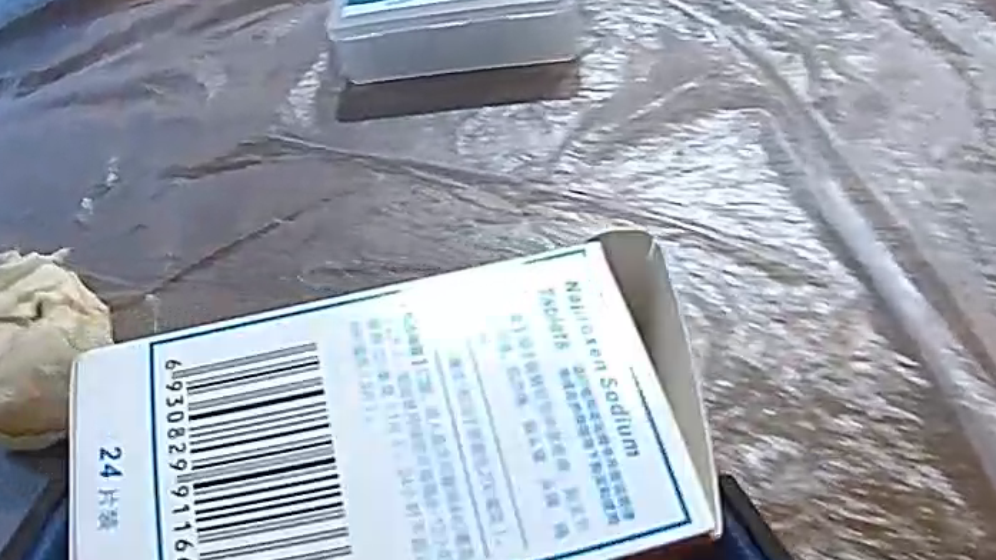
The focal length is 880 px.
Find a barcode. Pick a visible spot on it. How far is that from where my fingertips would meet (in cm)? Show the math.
Where the fingertips would meet: at (407, 516), depth ≈ 12.9 cm
Barcode: at (253, 447), depth ≈ 10.5 cm
Forward = object depth − fingertip depth = 10.5 − 12.9 = -2.4 cm
Right of the fingertips ≈ -1.9 cm
Down from the fingertips ≈ -1.5 cm
Straight-line distance = √(forward² + right² + down²) = √((-2.4)² + (-1.9)² + (-1.5)²) = 3.4 cm
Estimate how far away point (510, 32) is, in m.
0.266
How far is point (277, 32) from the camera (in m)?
0.324
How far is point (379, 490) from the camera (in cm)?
9.9
